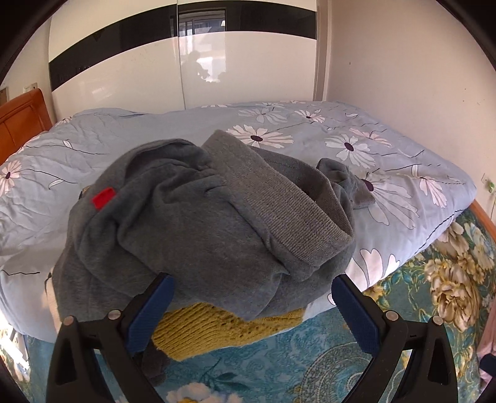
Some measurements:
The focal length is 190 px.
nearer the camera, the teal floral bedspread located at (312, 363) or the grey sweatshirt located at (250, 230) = The grey sweatshirt
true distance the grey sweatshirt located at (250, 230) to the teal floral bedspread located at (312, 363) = 20.3 centimetres
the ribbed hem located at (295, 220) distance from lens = 14.7 centimetres
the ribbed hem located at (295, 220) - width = 4.0 centimetres
